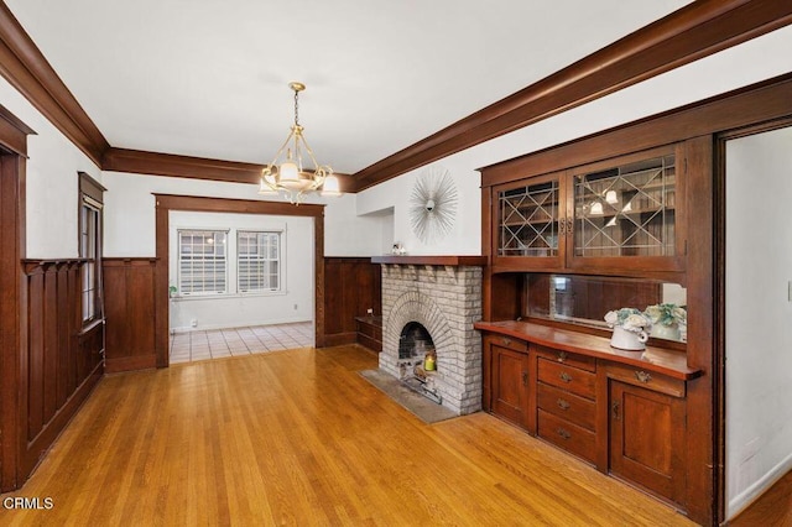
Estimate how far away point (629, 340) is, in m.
2.594
